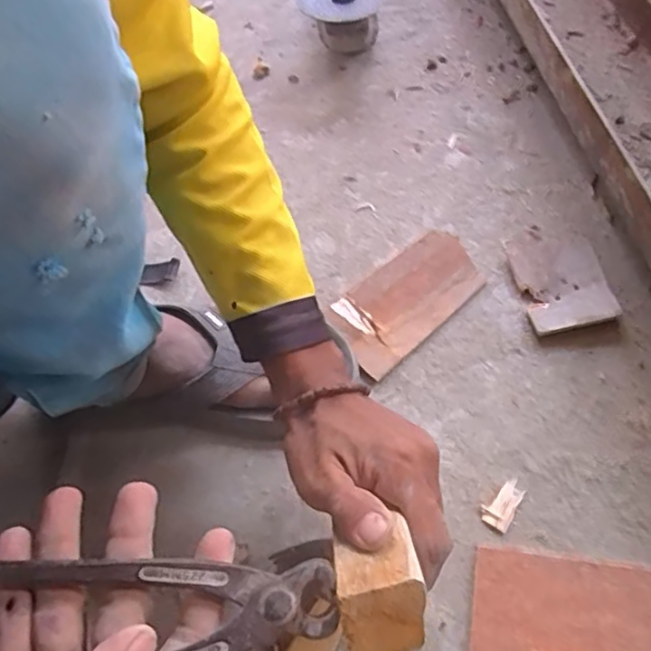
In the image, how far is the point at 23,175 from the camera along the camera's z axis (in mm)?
195

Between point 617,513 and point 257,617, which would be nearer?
point 257,617

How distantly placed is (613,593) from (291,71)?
646 mm

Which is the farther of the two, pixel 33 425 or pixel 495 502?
pixel 33 425

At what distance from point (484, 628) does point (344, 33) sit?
59.2 centimetres

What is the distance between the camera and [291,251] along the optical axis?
1.235 feet

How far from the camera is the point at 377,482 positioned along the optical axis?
12.51 inches

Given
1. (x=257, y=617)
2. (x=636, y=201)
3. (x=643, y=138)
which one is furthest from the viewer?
(x=643, y=138)

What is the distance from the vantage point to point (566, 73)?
546 mm

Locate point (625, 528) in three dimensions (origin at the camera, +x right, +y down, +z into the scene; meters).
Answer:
(0.211, 0.141, 0.404)

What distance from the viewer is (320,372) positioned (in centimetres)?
36.6

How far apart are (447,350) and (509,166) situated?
0.225m

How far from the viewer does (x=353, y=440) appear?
33.1 cm

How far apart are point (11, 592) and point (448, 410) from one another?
12.09 inches

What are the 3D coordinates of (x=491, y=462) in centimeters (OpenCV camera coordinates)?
(12.8, 10.3, 45.1)

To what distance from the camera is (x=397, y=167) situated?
627 mm

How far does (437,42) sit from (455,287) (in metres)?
0.375

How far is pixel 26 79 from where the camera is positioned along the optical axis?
6.63 inches

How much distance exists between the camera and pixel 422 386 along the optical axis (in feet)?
1.623

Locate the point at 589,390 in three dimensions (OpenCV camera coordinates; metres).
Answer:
(0.213, 0.052, 0.463)

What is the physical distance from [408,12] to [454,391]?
1.781ft

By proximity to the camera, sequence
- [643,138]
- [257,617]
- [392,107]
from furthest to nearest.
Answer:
[392,107] → [643,138] → [257,617]

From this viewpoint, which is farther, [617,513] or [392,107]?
[392,107]
